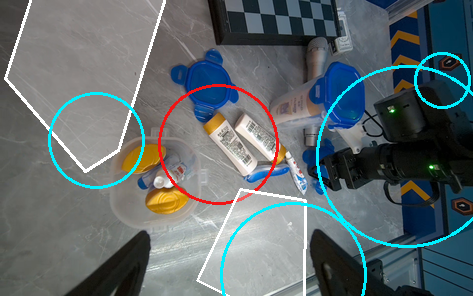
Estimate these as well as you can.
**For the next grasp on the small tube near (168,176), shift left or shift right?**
Left

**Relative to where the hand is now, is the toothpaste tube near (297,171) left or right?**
Right

